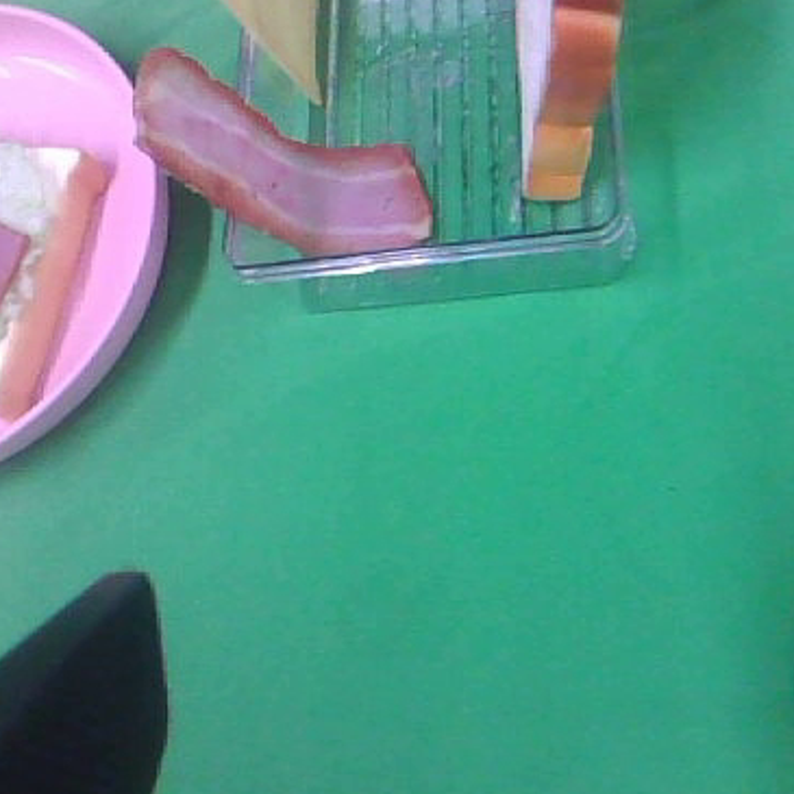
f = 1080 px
(1) From the tips of the fingers, how far forward along the approach axis is the reddish-pink bacon strip at (x=329, y=201)? Answer in a sentence.
Solution: The fingertips would draw level with the reddish-pink bacon strip at (x=329, y=201) after a forward move of 27.3 cm.
(2) Please say if the reddish-pink bacon strip at (x=329, y=201) is on the left or right of the tool. Answer in a sentence.
Solution: Relative to the gripper, the reddish-pink bacon strip at (x=329, y=201) is on the left.
